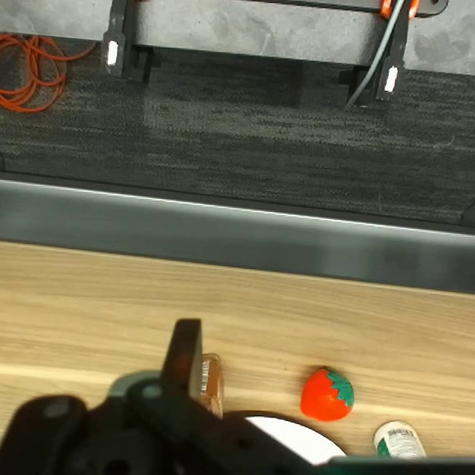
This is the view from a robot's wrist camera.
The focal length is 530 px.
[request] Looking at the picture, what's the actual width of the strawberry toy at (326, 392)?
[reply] 4.6 centimeters.
